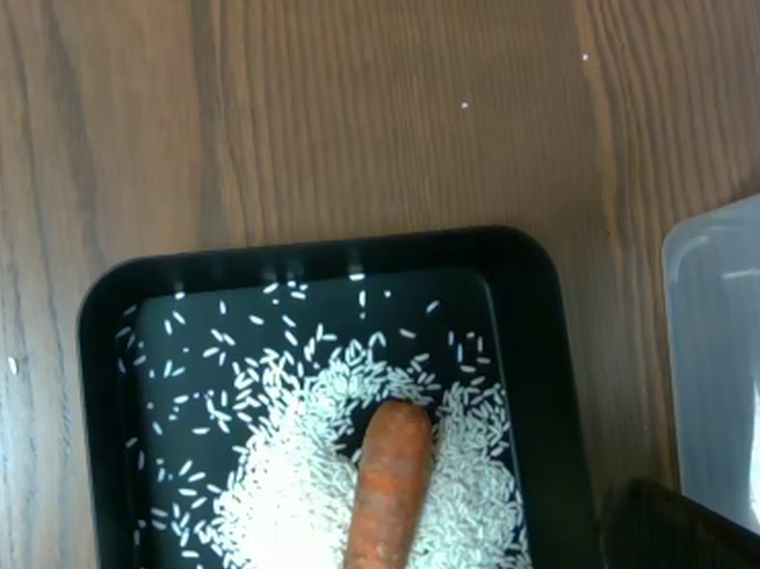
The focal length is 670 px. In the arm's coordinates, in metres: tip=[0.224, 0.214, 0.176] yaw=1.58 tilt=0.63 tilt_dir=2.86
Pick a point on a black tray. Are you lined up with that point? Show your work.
Black tray: pixel (481, 270)
Spot straight below the gripper: (197, 427)
Offset right in the image ≈ 0.124 m
Offset up in the image ≈ 0.069 m
Image right, in the arm's axes = (cos(yaw), sin(yaw)) = (cos(1.58), sin(1.58)) = (-0.009, 1.000)
Image up, in the arm's axes = (-sin(yaw), cos(yaw)) = (-1.000, -0.009)
Move = offset right × image right + offset up × image up = 0.124 × (-0.009, 1.000) + 0.069 × (-1.000, -0.009) = (-0.070, 0.123) m
Target = tip + move = (0.224, 0.214) + (-0.070, 0.123) = (0.154, 0.337) m
Length of the move = √((-0.070)² + 0.123²) = 0.142 m
Lined up (within 0.02 m)? 0.142 ≥ 0.02, so no
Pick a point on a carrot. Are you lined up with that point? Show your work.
Carrot: pixel (399, 434)
Spot straight below the gripper: (197, 427)
Offset right in the image ≈ 0.077 m
Offset up in the image ≈ -0.002 m
Image right, in the arm's axes = (cos(yaw), sin(yaw)) = (cos(1.58), sin(1.58)) = (-0.009, 1.000)
Image up, in the arm's axes = (-sin(yaw), cos(yaw)) = (-1.000, -0.009)
Move = offset right × image right + offset up × image up = 0.077 × (-0.009, 1.000) + (-0.002) × (-1.000, -0.009) = (0.001, 0.077) m
Target = tip + move = (0.224, 0.214) + (0.001, 0.077) = (0.225, 0.291) m
Length of the move = √(0.001² + 0.077²) = 0.077 m
Lined up (within 0.02 m)? 0.077 ≥ 0.02, so no
